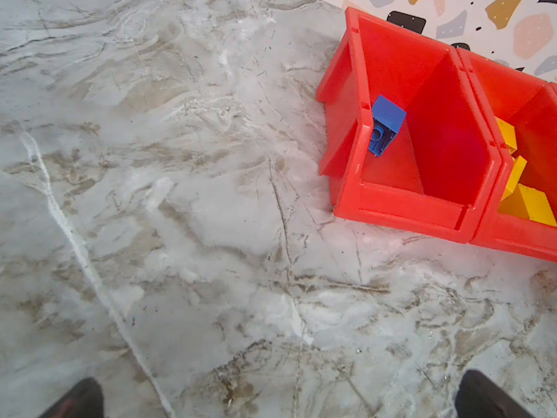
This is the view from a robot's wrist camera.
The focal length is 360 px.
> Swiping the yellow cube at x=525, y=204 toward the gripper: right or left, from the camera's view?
left
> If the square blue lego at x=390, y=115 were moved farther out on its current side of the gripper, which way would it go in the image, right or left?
right
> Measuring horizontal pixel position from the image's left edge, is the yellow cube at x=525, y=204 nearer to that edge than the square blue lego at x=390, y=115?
no
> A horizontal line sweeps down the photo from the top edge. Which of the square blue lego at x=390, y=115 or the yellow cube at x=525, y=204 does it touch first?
the square blue lego
